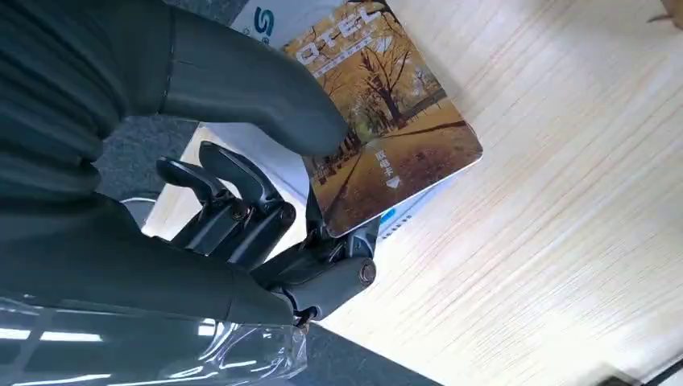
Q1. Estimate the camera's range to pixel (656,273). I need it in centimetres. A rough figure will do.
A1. 25 cm

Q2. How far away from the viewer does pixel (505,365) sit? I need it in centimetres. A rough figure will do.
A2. 30 cm

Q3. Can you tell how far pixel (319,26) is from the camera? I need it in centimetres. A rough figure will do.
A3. 15 cm

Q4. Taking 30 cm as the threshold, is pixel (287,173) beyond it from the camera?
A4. No

